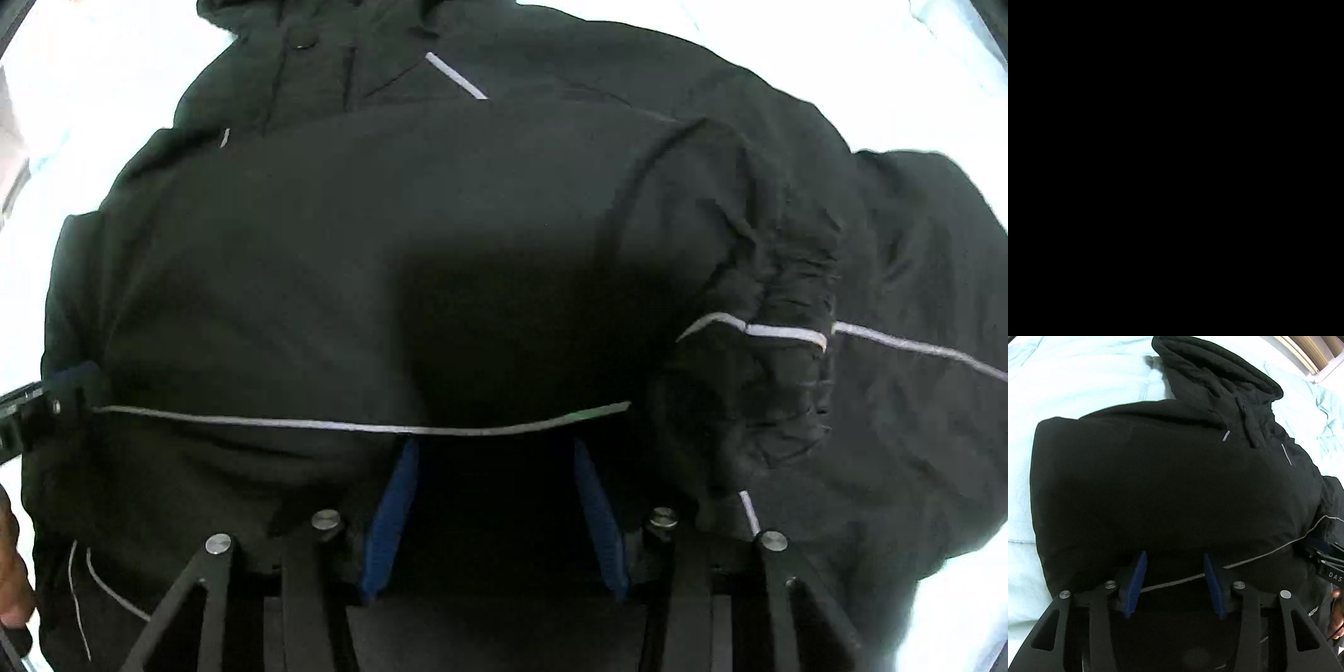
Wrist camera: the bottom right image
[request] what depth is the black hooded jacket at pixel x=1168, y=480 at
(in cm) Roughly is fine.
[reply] about 13 cm
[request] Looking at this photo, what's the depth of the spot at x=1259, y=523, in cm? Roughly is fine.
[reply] about 15 cm
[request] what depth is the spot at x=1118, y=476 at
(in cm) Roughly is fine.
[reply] about 12 cm
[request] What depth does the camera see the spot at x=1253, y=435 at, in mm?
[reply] about 193 mm
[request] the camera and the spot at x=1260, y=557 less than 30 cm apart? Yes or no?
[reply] yes
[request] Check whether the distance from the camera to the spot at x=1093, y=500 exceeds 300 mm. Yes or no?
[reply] no
